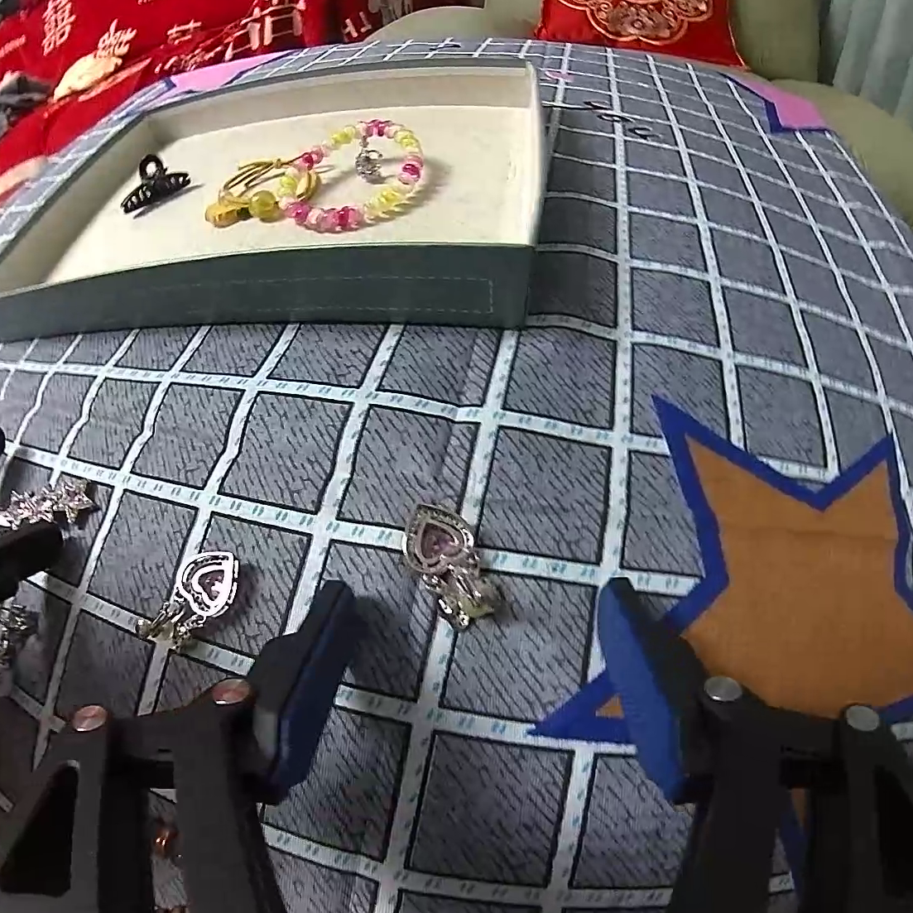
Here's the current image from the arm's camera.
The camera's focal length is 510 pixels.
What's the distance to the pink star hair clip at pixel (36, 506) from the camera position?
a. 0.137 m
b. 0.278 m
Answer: a
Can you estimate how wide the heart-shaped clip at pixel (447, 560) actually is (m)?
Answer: 0.016 m.
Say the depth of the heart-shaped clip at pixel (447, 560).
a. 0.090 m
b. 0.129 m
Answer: b
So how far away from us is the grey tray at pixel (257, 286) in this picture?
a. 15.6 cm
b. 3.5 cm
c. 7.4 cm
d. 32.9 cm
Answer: a
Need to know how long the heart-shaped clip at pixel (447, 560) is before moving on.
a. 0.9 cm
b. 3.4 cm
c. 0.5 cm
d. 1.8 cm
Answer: b
